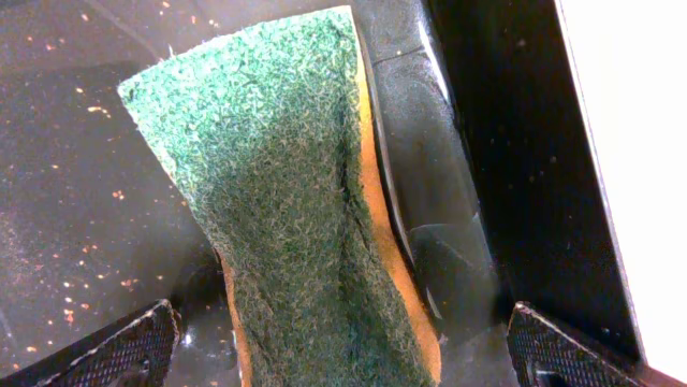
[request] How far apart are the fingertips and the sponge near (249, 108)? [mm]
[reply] Around 60 mm, I'd say.
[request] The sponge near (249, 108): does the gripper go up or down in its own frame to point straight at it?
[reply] Move up.
